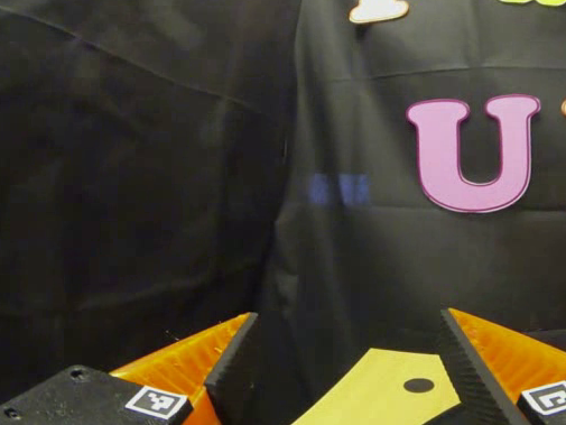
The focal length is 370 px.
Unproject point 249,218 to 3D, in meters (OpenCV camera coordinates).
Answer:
(-0.077, 0.016, 0.813)

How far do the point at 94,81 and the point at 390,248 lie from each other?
0.729 metres

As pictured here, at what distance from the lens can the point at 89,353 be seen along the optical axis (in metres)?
0.401

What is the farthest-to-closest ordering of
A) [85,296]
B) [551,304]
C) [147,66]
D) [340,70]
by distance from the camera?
[340,70]
[551,304]
[147,66]
[85,296]

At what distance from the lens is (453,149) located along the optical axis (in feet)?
2.377

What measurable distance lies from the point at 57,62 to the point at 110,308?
0.370 meters

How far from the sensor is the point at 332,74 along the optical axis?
91.3cm

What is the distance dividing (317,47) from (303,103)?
7.95 inches

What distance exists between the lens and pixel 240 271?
78.1cm

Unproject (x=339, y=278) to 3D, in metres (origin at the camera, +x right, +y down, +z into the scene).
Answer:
(0.141, 0.202, 0.921)

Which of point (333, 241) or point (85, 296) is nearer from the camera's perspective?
point (85, 296)

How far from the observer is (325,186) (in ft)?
3.071

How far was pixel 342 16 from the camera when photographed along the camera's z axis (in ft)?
2.884

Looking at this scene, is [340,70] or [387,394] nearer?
[387,394]

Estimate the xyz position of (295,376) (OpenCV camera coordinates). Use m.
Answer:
(0.011, 0.542, 0.934)

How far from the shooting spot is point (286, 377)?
0.898 m

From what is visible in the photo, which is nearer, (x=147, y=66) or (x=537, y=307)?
(x=147, y=66)

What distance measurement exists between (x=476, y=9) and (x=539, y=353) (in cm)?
92.3

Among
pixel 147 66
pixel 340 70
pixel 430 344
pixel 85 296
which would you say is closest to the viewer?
pixel 85 296

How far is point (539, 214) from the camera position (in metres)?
0.616

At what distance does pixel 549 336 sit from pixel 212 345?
0.833 meters

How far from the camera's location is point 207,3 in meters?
0.575

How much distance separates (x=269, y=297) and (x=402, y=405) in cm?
47.1
